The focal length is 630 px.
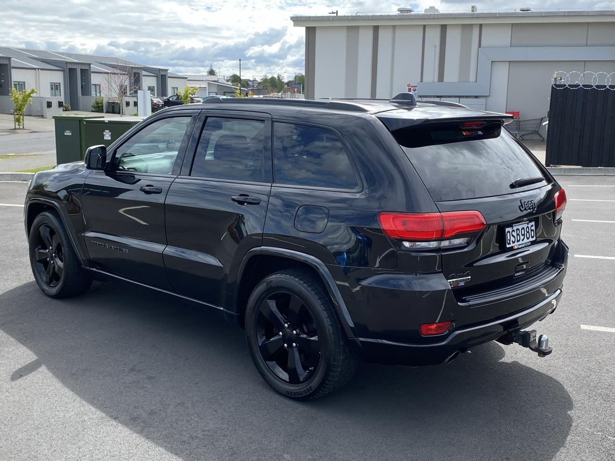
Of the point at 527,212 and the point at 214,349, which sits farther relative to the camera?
the point at 214,349

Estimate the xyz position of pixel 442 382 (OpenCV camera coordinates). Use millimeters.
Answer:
(897, 1005, 4152)

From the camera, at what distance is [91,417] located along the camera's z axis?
3621 millimetres

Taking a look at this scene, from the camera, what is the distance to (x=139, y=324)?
203 inches

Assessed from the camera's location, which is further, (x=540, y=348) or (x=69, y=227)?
(x=69, y=227)

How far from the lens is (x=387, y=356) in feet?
11.2

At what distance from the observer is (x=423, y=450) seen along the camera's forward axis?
3305mm

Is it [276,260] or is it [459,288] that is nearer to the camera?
[459,288]

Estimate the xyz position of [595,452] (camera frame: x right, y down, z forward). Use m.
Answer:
(1.50, 1.15, 3.26)

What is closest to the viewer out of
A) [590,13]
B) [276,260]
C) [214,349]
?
[276,260]

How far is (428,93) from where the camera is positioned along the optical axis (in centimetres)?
2881

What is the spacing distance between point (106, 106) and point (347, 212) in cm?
6172

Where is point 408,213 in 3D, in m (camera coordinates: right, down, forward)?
(0.52, -0.09, 3.23)

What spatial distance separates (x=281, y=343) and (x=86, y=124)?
1060 cm

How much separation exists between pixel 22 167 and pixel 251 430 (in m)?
14.8

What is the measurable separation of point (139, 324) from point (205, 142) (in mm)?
1717

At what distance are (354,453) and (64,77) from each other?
66.2 metres

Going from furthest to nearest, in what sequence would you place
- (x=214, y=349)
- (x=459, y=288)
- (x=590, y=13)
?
(x=590, y=13) > (x=214, y=349) > (x=459, y=288)

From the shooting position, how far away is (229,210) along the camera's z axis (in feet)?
13.2

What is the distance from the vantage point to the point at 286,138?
3.94 m

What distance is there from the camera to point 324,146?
147 inches

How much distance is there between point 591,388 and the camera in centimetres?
397

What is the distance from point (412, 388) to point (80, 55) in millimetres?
80753
